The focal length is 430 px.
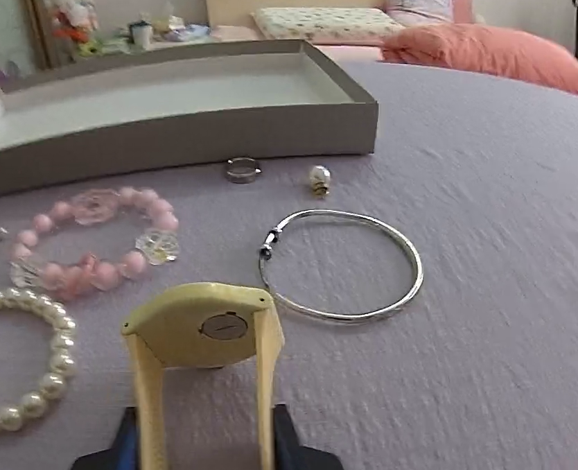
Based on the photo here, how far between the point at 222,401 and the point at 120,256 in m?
0.09

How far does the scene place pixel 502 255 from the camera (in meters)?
0.20

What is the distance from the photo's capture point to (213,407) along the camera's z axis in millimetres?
129

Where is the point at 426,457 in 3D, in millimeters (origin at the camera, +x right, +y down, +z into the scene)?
(47, 67, 118)

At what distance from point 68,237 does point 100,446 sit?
121 mm

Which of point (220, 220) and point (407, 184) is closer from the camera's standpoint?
point (220, 220)

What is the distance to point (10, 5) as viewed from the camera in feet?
4.91

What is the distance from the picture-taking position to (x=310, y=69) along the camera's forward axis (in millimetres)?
392

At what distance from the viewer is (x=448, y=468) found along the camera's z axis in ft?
0.38

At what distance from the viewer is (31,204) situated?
226 mm

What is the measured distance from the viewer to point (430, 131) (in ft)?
1.04

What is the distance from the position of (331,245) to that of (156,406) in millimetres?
113

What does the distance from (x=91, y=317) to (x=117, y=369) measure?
0.099ft

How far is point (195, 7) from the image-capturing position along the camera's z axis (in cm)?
200.0

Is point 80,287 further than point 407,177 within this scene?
No

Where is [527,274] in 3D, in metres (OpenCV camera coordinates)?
(0.121, 0.014, 0.191)

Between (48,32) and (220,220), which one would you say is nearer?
(220,220)
